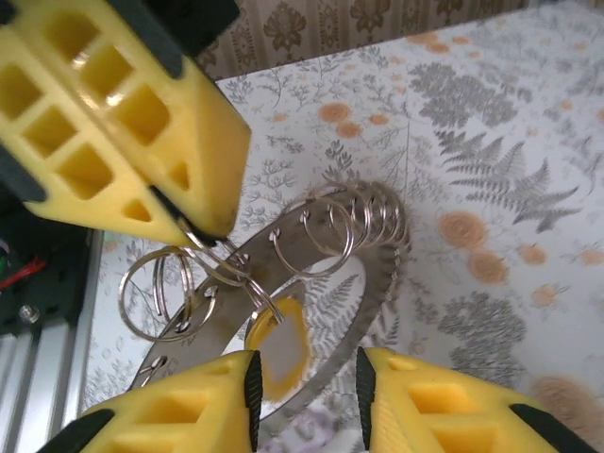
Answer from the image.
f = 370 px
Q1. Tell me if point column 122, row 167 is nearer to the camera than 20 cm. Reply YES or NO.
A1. YES.

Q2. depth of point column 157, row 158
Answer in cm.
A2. Approx. 8.3 cm.

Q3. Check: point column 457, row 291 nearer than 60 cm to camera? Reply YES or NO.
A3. YES.

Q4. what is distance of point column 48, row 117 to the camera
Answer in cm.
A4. Approx. 8.3 cm.

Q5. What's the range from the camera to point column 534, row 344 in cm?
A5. Approx. 25.1 cm.

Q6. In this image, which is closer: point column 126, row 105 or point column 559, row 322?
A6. Point column 126, row 105.

